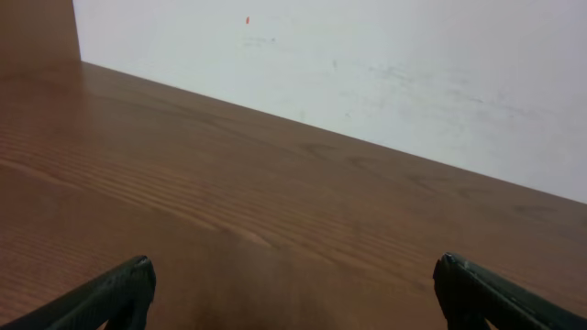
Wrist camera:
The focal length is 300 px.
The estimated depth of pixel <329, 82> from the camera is 55.9 cm.
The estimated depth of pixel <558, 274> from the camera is 39.5 cm.
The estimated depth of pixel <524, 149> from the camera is 56.2 cm.
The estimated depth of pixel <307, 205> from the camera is 39.5 cm.
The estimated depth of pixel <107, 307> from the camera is 7.2 cm.
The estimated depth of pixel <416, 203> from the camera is 46.2 cm.
